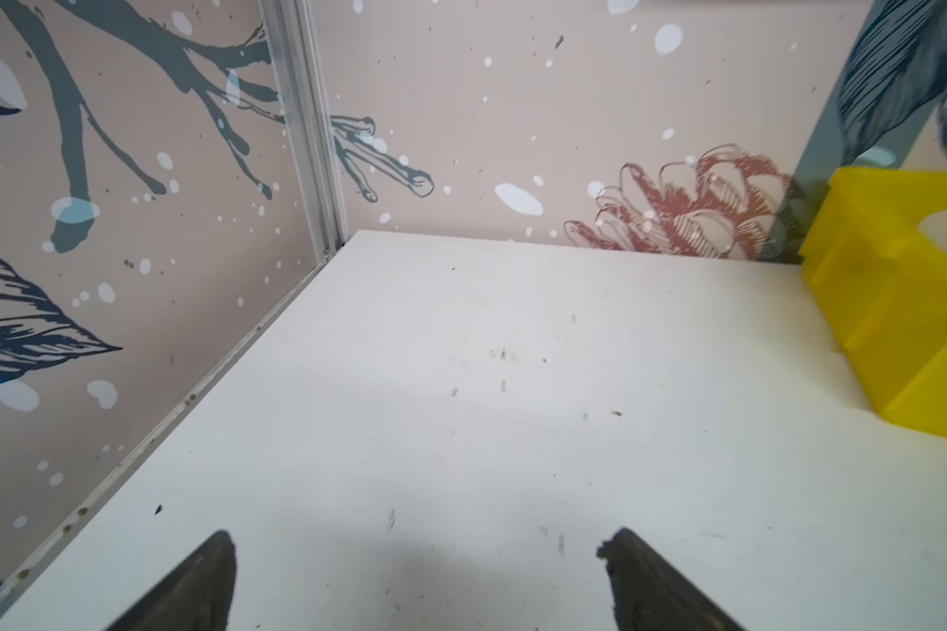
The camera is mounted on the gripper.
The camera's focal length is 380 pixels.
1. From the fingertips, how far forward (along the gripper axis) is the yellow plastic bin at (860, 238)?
24.5 cm
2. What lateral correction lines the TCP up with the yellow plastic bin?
35.9 cm to the right
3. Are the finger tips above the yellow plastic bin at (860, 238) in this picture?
no
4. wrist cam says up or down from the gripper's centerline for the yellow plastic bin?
up
